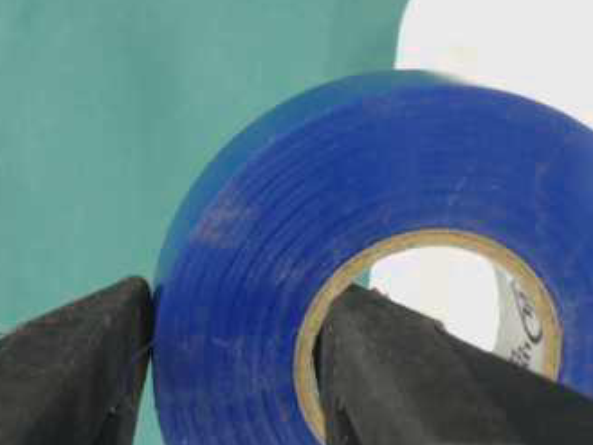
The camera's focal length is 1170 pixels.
Measured from the camera, pixel (134, 368) is 14.9 cm away.
Measured from the camera, pixel (60, 283) is 35.8 cm away.
Measured from the camera, pixel (184, 346) is 14.6 cm away.
